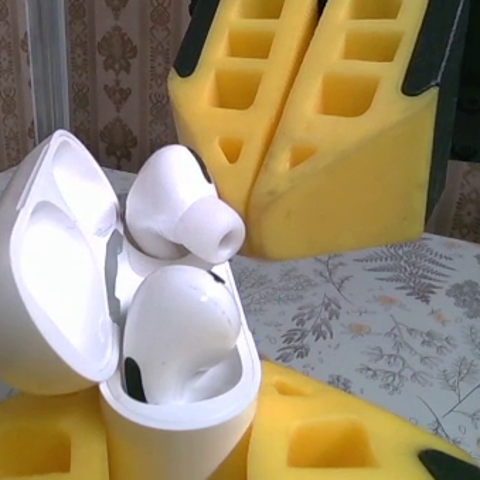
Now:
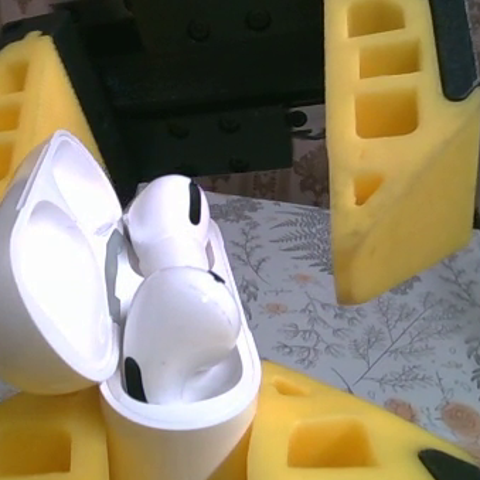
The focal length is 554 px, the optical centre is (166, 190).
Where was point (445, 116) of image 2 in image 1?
moved
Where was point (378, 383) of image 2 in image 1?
[470, 418]
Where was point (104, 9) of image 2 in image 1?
moved
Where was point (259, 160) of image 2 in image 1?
moved
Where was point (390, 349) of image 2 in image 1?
out of view
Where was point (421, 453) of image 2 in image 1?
on the gripper
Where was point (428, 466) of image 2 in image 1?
on the gripper
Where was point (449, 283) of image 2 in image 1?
out of view
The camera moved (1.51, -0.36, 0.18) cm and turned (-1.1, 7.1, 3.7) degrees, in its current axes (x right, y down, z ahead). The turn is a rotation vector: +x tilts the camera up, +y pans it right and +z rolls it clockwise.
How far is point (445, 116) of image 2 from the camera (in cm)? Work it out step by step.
Match in image 1: it moved, so can't triangulate
Depth ~ 9.1 cm
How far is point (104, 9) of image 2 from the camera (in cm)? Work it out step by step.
Match in image 1: it moved, so can't triangulate
Depth ~ 15.6 cm
